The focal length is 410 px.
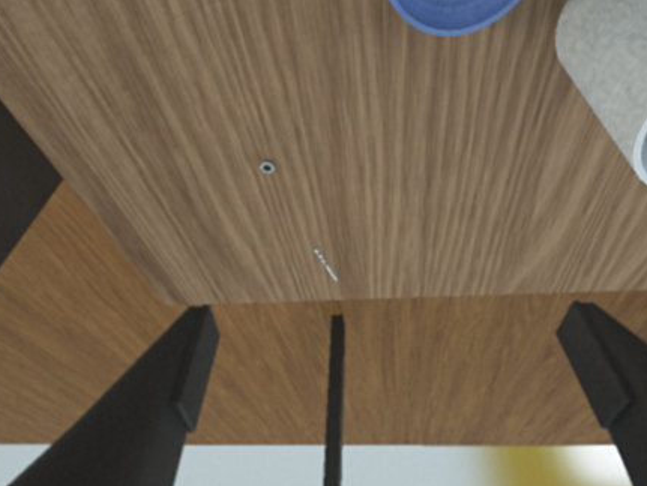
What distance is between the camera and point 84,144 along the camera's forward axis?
0.317 m

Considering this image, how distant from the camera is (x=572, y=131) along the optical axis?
27.9cm

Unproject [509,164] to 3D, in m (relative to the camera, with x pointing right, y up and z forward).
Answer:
(0.142, 0.060, 0.304)

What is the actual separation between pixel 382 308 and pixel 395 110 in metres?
1.928

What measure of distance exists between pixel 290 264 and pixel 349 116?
0.596ft

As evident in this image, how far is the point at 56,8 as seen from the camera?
242 millimetres

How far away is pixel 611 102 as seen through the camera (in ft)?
0.586

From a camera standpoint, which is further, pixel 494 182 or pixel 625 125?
pixel 494 182

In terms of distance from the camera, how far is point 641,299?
6.384ft

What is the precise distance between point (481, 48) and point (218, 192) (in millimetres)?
224

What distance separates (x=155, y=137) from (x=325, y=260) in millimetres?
188

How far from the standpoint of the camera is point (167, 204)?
36.1 cm

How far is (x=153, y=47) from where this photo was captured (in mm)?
255

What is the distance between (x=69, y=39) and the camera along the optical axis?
0.255m

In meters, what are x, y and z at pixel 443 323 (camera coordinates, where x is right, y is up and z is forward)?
(0.664, -0.442, 2.221)

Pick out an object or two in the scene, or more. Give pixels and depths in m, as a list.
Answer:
- nut (267, 168): 0.320 m
